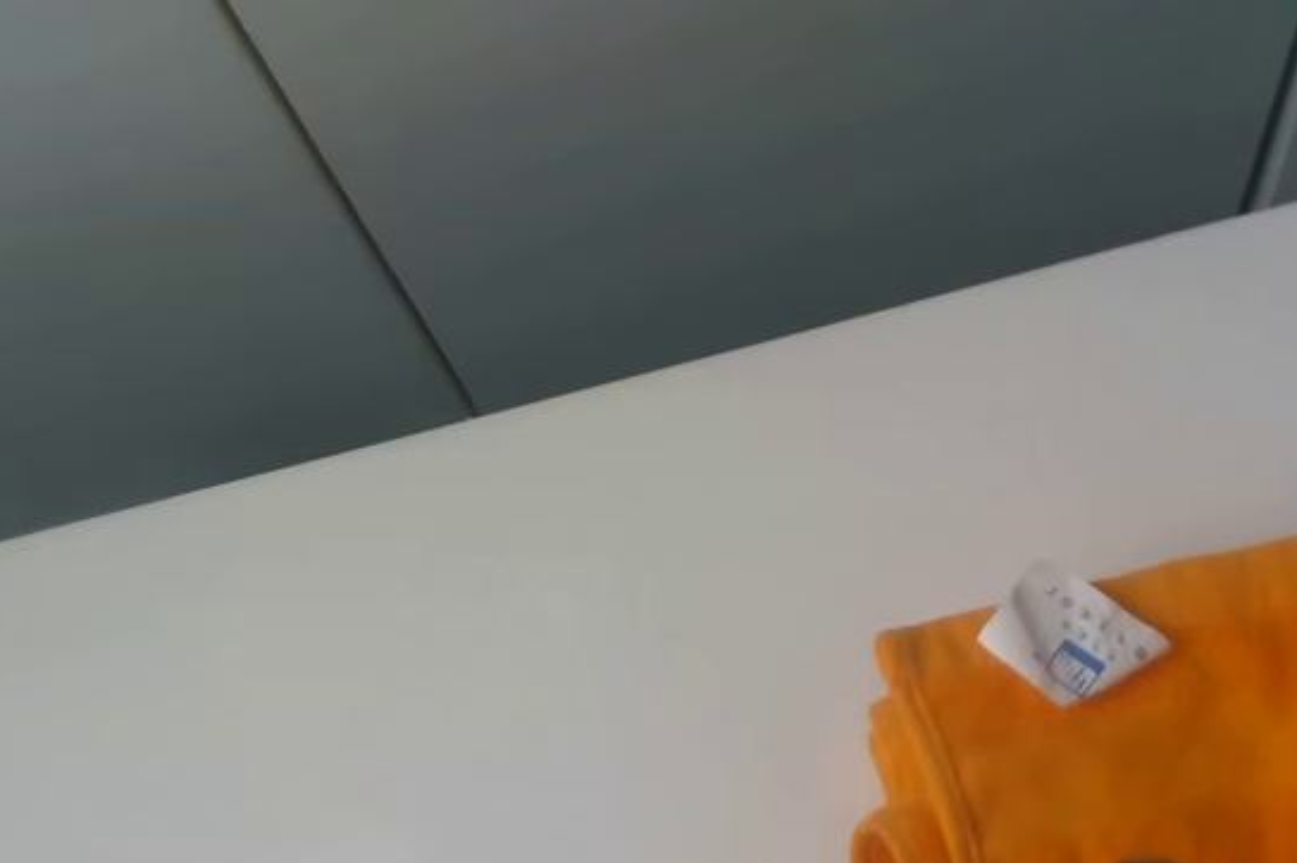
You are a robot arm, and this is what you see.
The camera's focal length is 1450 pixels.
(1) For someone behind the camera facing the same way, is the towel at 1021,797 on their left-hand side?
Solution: No
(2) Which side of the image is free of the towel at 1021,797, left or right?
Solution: Left
